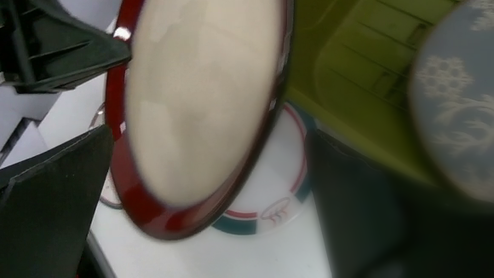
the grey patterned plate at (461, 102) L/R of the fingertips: right
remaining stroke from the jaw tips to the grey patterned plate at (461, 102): 10 centimetres
